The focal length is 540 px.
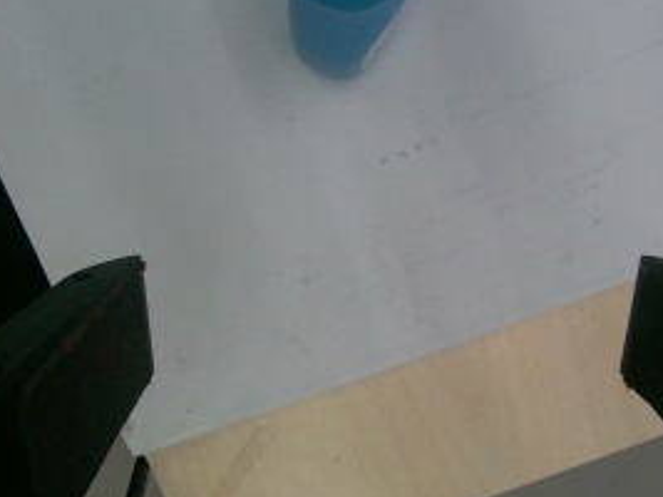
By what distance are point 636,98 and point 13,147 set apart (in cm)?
35.1

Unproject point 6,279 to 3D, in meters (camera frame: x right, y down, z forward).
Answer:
(-0.300, 0.029, 0.497)

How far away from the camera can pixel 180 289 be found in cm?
31.5

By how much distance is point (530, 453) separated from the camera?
1.112 ft

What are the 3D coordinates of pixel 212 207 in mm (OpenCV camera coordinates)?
(-68, -23, 308)

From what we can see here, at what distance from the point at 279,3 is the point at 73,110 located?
128 mm

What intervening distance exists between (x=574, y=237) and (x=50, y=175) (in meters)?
0.302

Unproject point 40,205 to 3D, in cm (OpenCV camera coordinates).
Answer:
(-16.5, -2.5, 30.8)

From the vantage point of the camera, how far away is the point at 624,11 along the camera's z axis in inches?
11.55

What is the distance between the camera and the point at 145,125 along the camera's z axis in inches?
11.84

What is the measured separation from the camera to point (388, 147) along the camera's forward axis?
0.995 ft

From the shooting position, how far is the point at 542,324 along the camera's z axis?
1.061 ft

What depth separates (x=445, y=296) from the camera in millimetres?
317

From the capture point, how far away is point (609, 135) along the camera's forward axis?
0.997 feet

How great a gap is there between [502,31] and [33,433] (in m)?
0.300

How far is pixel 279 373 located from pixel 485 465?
0.144 meters

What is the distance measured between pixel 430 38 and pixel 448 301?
0.149 meters

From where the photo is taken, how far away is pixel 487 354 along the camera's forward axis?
32.5 centimetres
